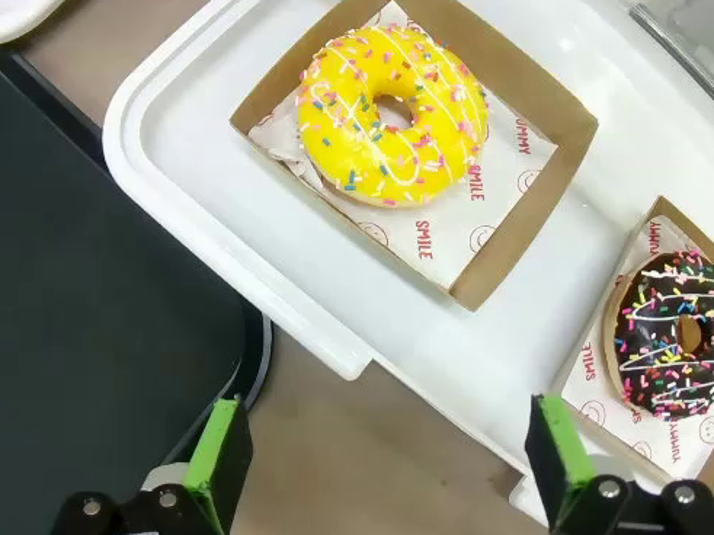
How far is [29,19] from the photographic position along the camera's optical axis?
24.9 cm

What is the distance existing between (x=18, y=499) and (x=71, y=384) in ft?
0.275

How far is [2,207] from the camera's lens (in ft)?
0.850

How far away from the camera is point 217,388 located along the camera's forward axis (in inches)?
9.48

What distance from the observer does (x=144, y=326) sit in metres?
0.246

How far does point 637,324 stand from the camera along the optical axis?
0.213 metres

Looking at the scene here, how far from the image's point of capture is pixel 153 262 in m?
0.251

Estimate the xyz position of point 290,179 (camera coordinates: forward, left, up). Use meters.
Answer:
(0.240, 0.031, 0.040)

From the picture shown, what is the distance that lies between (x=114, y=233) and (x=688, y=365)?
28.9 cm

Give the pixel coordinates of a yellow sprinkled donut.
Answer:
(393, 114)

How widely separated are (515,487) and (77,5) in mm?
368

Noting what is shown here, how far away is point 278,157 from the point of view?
9.45 inches

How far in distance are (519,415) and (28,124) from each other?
311 millimetres

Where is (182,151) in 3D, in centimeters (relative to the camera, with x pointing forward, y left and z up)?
(23.9, 8.3, 5.5)

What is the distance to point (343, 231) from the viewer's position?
24.0 centimetres

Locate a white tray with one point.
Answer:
(601, 105)
